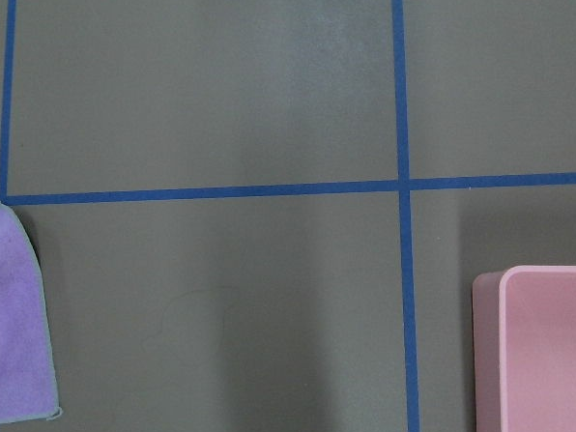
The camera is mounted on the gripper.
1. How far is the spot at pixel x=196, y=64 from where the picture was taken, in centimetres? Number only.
44.4
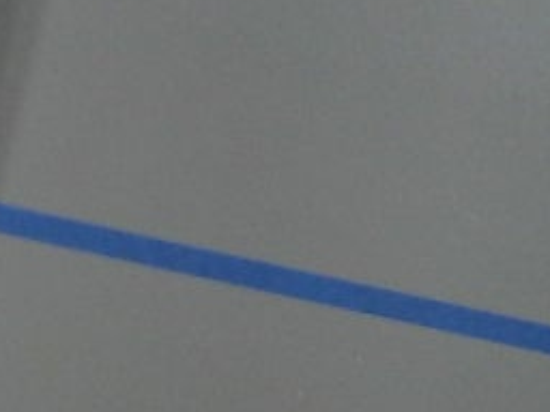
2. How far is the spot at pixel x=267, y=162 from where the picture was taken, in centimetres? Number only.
36.3
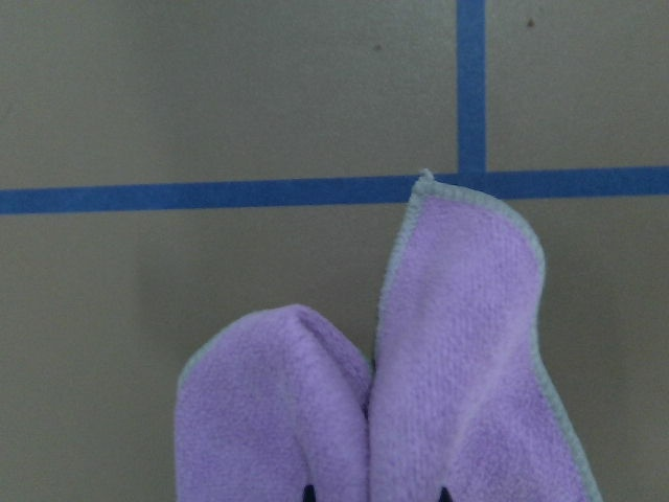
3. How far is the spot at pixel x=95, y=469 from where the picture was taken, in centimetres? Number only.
19.6
